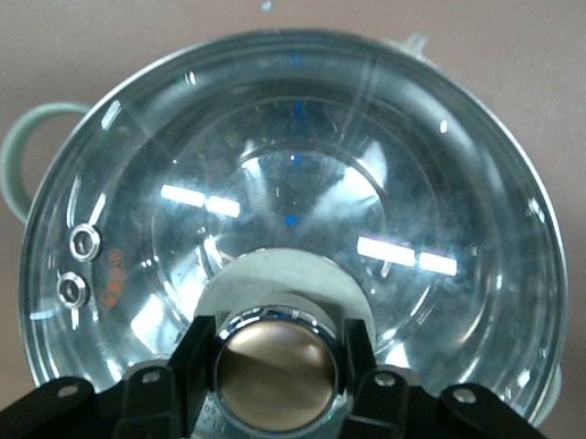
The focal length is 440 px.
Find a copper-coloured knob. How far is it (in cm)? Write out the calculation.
Location: (276, 366)
Opposite edges: (215, 375), (336, 375)
Span in pixels = 336 - 215 = 121 px
Physical span: about 3.9 cm
Distance from the camera = focal length * physical span / span in pixels = 440 * 3.9 / 121 = 14.2 cm
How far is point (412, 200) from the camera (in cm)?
23.3
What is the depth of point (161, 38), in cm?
31.0
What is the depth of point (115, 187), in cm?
21.5
